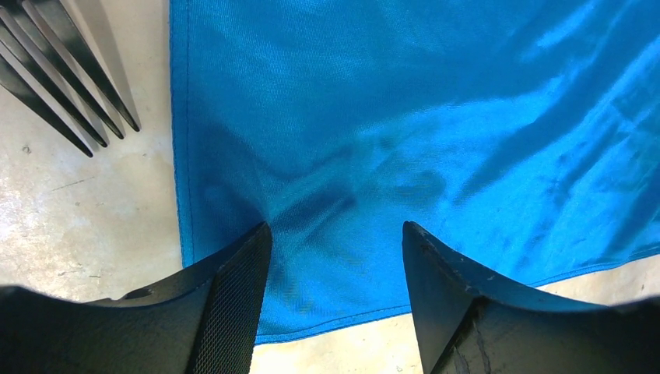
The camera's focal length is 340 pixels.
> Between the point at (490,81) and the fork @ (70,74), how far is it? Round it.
approx. 19 centimeters
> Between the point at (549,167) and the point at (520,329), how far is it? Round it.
approx. 21 centimeters
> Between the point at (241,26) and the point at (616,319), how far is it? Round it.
approx. 13 centimeters
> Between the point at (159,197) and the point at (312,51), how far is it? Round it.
approx. 8 centimeters
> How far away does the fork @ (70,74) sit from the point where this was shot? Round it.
approx. 11 centimeters
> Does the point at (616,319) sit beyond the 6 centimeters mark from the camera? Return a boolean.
false
